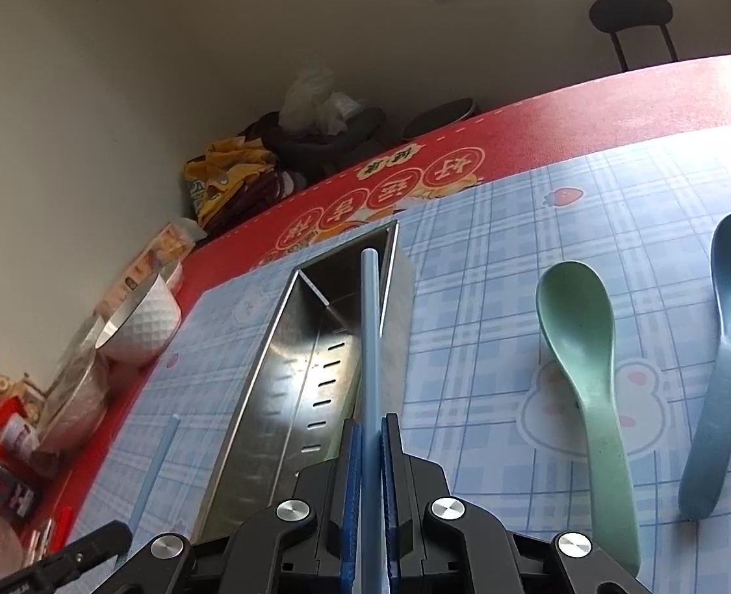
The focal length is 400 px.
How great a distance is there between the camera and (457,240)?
0.960 feet

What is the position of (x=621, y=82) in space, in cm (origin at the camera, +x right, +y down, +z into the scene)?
(29.2, -25.7, 34.7)

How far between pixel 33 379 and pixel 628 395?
94.8cm

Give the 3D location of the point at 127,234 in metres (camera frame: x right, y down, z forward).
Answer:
(-0.603, -0.171, 0.886)

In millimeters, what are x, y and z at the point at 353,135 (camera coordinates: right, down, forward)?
(-34, -443, 1039)

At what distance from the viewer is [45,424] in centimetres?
42.5

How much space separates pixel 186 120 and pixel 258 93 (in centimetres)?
29.3

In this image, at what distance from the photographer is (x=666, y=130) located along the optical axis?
0.801ft

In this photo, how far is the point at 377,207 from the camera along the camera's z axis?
42.4 cm

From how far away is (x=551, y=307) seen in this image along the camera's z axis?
178 millimetres

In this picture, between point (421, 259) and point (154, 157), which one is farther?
point (154, 157)

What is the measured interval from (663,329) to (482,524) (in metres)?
0.142

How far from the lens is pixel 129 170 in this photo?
3.007 ft

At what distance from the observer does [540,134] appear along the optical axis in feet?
1.148

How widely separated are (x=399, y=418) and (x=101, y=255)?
0.918 m

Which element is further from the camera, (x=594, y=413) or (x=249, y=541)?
(x=594, y=413)

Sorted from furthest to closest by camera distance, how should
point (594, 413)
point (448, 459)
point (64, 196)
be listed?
point (64, 196), point (448, 459), point (594, 413)

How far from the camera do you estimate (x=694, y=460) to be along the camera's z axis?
0.303 ft

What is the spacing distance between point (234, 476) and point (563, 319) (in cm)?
18.7

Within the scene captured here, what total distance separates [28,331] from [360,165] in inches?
29.82

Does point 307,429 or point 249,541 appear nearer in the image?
point 249,541

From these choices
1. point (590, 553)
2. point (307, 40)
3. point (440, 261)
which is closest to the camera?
point (590, 553)

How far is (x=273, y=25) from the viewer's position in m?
1.072
